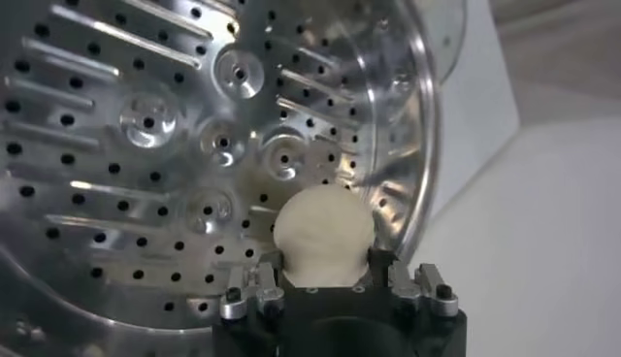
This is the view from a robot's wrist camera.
**How far does the surface at (192, 169) sit from the surface at (356, 233)? Answer in a sentence.**
The actual distance between the surface at (356, 233) and the surface at (192, 169) is close to 126 mm.

**What's the range from the camera to the surface at (498, 49)? Answer in a sentence.**
Along the camera's viewing axis, the surface at (498, 49) is 607 mm out.

**Length of the straight line joining the surface at (29, 34) and the surface at (498, 49)? Answer in a sentence.**
The surface at (29, 34) and the surface at (498, 49) sit about 686 mm from each other.

**the surface at (189, 32) further than 420 mm from cam**
No.

**Is the surface at (356, 233) less than 480 mm away from where the picture was taken?**
Yes.

**How much distance separates the camera from the surface at (211, 121)? Answer in a sentence.**
Judging by eye, the surface at (211, 121) is 232 mm from the camera.

**For this image, determine the depth of the surface at (188, 153). Answer in a sentence.**
The surface at (188, 153) appears at a camera distance of 227 mm.

